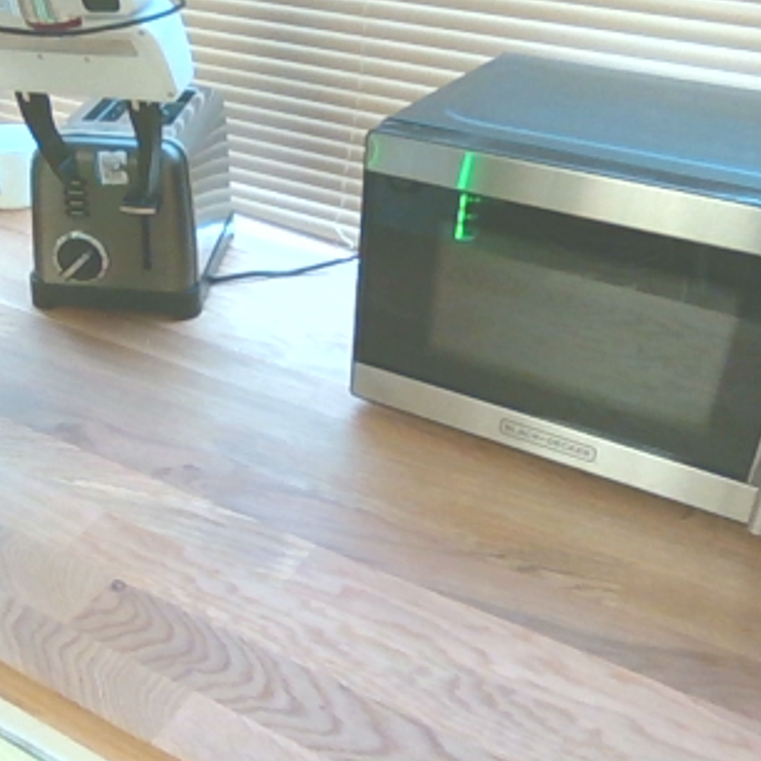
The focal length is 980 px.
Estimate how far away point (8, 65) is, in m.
0.823
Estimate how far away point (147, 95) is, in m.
0.799
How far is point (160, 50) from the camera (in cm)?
75.1
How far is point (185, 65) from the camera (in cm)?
77.4
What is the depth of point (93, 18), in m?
0.747
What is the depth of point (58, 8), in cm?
74.0
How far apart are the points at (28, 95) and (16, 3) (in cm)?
10.9
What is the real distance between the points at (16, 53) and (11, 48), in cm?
0.5
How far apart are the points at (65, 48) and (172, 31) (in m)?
0.096
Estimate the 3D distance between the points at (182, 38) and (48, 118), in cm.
15.8
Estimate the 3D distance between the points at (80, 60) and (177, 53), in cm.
8.6
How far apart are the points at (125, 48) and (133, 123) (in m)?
0.071
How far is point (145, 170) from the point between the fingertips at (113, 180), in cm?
5.0
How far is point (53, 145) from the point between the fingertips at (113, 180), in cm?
6.0
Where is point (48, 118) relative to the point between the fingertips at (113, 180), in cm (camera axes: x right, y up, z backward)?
-5.1, 4.8, 3.6
